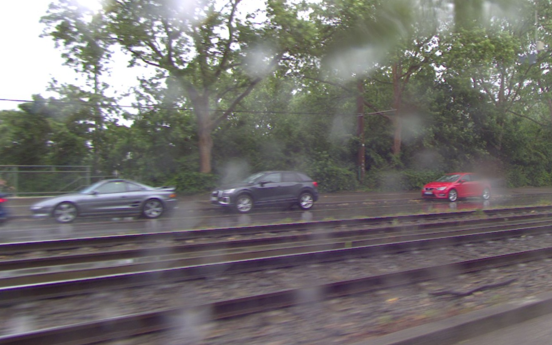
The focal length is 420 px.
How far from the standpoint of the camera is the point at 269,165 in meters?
22.7

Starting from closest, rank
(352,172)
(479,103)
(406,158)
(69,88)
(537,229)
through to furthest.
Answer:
1. (537,229)
2. (69,88)
3. (352,172)
4. (406,158)
5. (479,103)

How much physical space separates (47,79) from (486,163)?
29076mm

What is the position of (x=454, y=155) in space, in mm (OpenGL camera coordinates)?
(13086, 1218, -29319)

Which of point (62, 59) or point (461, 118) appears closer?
point (62, 59)

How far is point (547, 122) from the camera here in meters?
37.8

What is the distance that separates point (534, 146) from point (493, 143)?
19.4ft

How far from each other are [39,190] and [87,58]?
13.5 m

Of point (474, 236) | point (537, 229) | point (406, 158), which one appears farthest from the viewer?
point (406, 158)

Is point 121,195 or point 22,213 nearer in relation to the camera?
point 22,213

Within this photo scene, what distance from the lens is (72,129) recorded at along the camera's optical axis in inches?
937

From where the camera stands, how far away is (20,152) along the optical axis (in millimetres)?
20078

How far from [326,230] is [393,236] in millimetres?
1279

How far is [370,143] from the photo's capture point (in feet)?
93.6

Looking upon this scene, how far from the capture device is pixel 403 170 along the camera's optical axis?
87.2 ft

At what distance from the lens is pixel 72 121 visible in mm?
23338

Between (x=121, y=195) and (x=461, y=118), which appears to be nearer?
(x=121, y=195)

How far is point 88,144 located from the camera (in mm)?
23049

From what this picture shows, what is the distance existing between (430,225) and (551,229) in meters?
2.70

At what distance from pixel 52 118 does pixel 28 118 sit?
7.32ft

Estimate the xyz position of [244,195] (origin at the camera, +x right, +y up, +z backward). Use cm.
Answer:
(-108, -81, -1562)

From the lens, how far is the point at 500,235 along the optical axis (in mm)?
8033

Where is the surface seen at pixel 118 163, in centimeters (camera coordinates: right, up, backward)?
(-869, 48, -2480)
